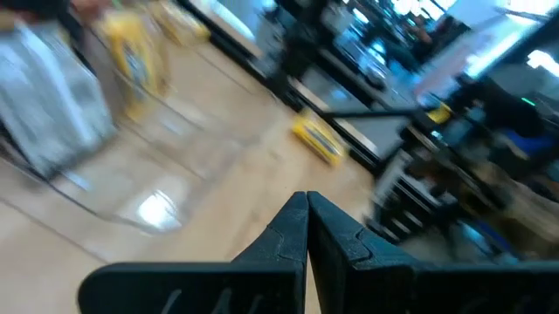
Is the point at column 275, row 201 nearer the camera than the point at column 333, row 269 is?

nope

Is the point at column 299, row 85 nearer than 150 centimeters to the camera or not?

yep

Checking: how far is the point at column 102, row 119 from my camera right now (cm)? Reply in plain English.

It's roughly 33.8 centimeters from the lens.

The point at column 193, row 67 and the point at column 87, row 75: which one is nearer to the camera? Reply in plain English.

Pretty sure it's the point at column 87, row 75.

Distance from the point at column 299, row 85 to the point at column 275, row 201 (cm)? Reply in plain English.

That's roughly 42.9 centimeters.

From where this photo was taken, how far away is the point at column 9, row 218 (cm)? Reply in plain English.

I'd estimate 26.5 centimeters.

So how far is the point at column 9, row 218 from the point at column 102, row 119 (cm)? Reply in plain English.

The distance is about 13.4 centimeters.

